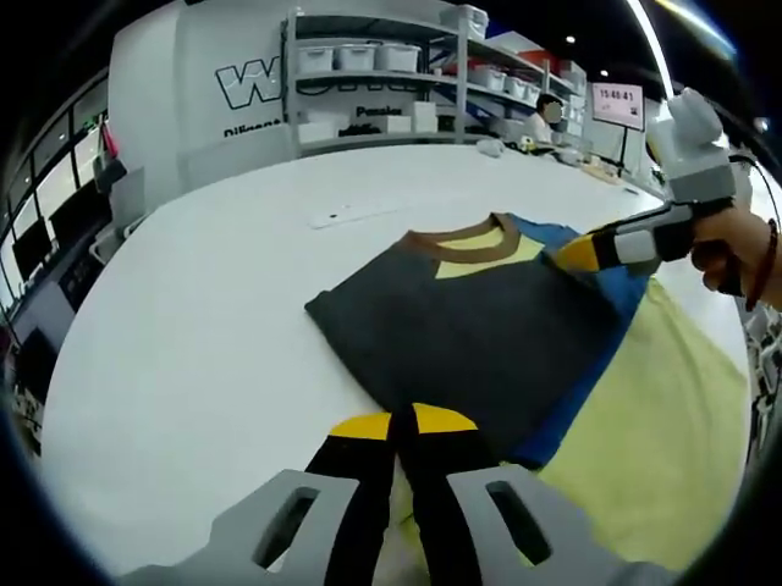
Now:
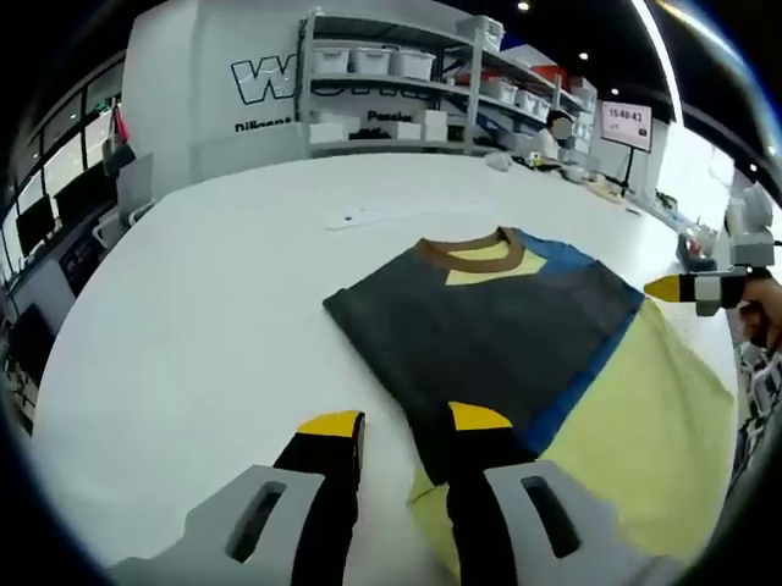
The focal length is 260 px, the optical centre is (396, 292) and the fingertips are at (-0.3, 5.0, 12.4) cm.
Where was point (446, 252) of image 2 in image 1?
[435, 243]
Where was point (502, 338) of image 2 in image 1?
[498, 333]
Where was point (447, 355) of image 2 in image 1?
[436, 356]
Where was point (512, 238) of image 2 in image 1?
[506, 224]
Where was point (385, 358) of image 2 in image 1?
[367, 360]
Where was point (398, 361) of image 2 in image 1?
[382, 363]
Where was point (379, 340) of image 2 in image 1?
[362, 341]
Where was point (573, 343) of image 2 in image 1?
[577, 333]
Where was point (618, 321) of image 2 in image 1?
[624, 304]
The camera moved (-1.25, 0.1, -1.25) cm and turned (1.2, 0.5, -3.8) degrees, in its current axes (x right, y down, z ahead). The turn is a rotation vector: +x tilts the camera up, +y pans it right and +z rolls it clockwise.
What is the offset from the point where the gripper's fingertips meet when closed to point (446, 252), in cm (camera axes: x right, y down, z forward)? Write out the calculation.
In image 1: (435, 243)
Lens distortion: small
Without the rotation = (435, 243) rotated by (-1.2, -0.5, 3.8) degrees = (436, 251)
Disparity in x = 436 - 446 = -10 px
Pixels from centre = 436 - 396 = 40 px
Depth = (focal length · move right - pixels from centre · move ahead) / disparity = (260 · (-1.25) - 40 · (-1.25)) / (-10) = (-325 - (-50)) / (-10) = -275 / (-10) = 27.5 cm
Right of the camera ≈ 5.4 cm
Down from the camera ≈ -4.4 cm
Offset = (right, down, depth) - fingertips = (5.4, -4.4, 27.5) - (-0.3, 5.0, 12.4) = (5.7, -9.4, 15.1) cm
Between the fingers? no
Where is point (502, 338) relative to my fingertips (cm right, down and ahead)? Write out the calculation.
In image 1: (498, 333)
Lens distortion: small
Without the rotation = (498, 333) rotated by (-1.2, -0.5, 3.8) degrees = (493, 345)
Disparity in x = 493 - 502 = -9 px, too small to triangulate
Depth by eye ≈ 16.8 cm
Right of the camera ≈ 7.4 cm
Down from the camera ≈ 3.2 cm
Offset = (right, down, depth) - fingertips = (7.4, 3.2, 16.8) - (-0.3, 5.0, 12.4) = (7.7, -1.8, 4.4) cm
Between the fingers? no
